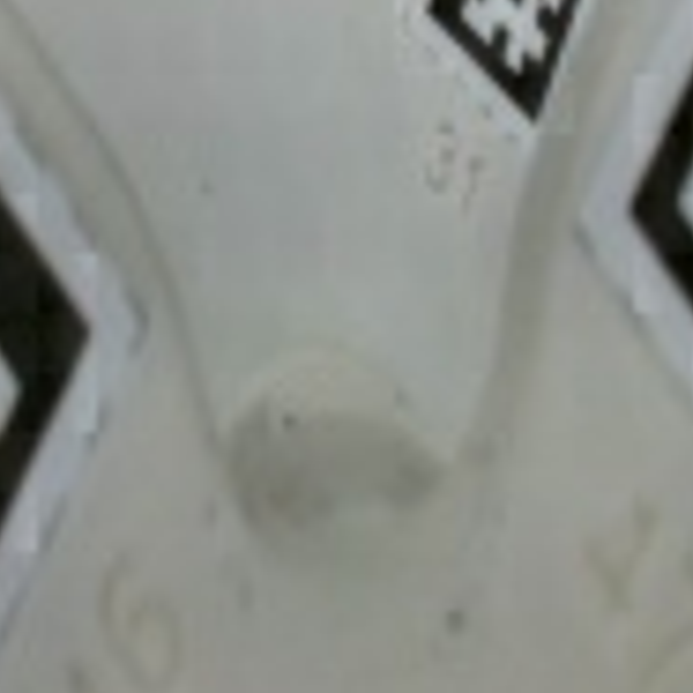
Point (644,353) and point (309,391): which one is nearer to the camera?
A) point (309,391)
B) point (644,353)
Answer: B
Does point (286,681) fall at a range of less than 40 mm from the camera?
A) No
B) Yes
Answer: A
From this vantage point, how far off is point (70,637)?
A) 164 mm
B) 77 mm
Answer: B
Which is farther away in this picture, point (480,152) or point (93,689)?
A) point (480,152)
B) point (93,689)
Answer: A
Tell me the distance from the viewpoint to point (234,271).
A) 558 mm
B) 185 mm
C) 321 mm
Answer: B
